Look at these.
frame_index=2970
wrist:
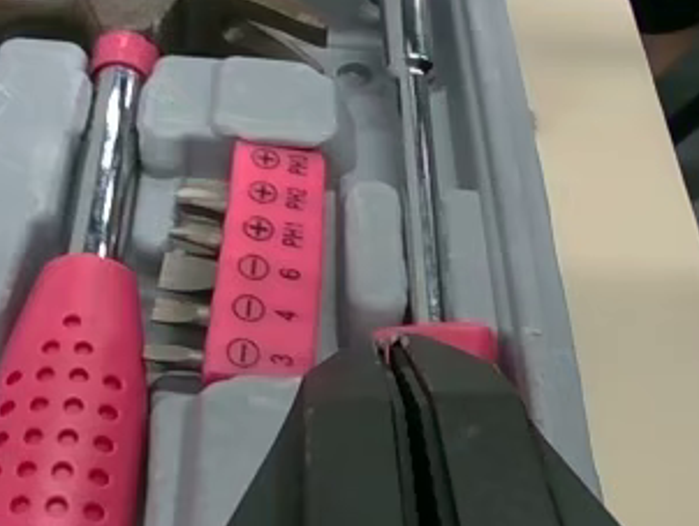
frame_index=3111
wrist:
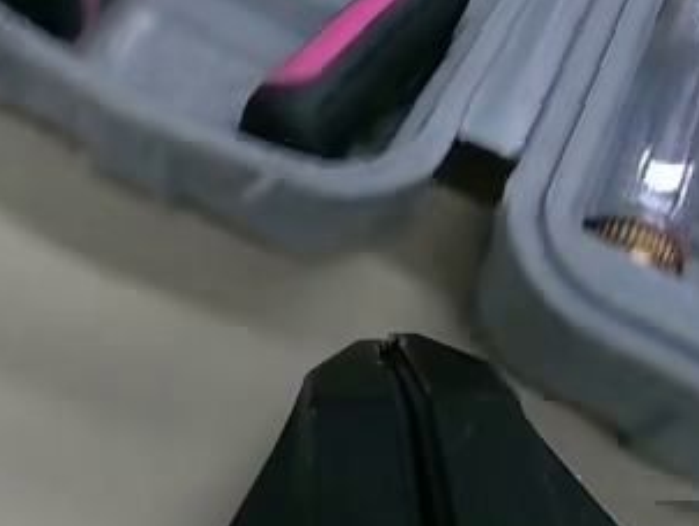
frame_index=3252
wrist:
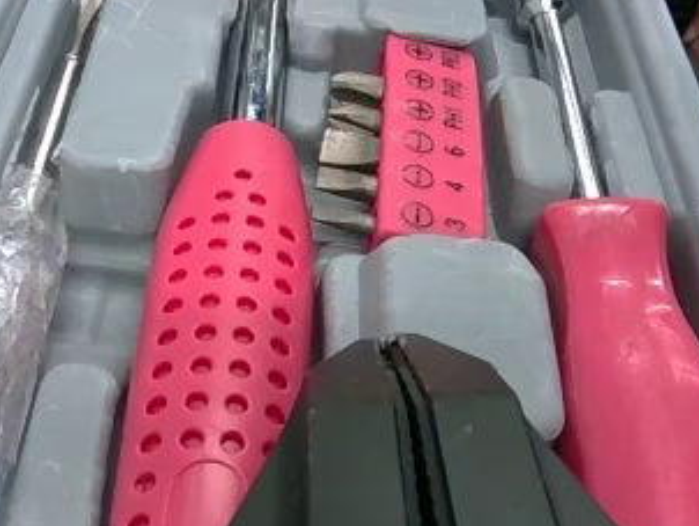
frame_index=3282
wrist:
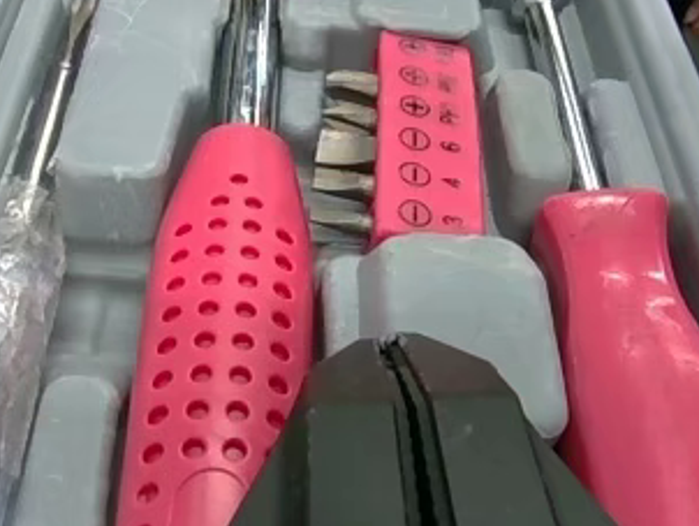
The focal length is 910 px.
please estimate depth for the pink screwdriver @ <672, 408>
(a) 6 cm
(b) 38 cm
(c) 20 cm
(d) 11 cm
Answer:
d
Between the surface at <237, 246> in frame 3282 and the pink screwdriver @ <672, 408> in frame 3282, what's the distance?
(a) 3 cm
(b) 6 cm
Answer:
b
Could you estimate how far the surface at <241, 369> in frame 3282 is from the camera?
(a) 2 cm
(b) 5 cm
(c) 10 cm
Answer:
c
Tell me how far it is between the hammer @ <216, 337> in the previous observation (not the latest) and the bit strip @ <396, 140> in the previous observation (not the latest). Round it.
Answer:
5 cm
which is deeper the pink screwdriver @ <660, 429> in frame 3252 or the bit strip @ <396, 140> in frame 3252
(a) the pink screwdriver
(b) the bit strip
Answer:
b
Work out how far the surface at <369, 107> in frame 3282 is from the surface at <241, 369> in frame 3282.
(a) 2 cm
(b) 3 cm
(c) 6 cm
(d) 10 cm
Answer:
c
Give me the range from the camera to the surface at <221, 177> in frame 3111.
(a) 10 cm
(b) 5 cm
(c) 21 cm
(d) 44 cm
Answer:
a
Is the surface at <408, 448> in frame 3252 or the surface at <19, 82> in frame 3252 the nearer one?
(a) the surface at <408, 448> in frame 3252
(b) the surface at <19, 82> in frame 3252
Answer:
a
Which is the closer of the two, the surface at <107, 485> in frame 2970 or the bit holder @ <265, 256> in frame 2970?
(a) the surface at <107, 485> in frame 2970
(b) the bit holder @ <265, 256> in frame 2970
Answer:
a
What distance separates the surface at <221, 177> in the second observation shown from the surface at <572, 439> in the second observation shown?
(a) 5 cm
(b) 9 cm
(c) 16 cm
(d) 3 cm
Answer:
a
